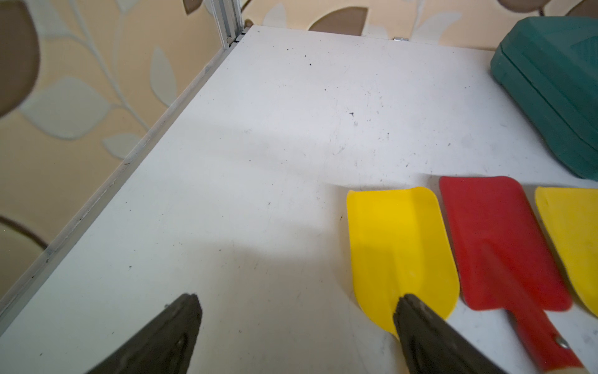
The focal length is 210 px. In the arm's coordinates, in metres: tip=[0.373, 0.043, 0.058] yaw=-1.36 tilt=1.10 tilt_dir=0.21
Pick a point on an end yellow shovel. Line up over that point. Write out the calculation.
End yellow shovel: pixel (401, 246)
Spot straight below the gripper: (297, 318)
Gap right in the image ≈ 0.072 m
Gap up in the image ≈ 0.039 m
Image right, in the arm's axes = (cos(yaw), sin(yaw)) = (cos(-1.36), sin(-1.36)) = (0.209, -0.978)
Image up, in the arm's axes = (-sin(yaw), cos(yaw)) = (0.978, 0.209)
Move = gap right × image right + gap up × image up = 0.072 × (0.209, -0.978) + 0.039 × (0.978, 0.209) = (0.053, -0.062) m
New position = tip + move = (0.373, 0.043) + (0.053, -0.062) = (0.426, -0.019) m
Distance to move = √(0.053² + (-0.062)²) = 0.082 m
Lined up before the move (within 0.02 m)? 0.082 ≥ 0.02, so no
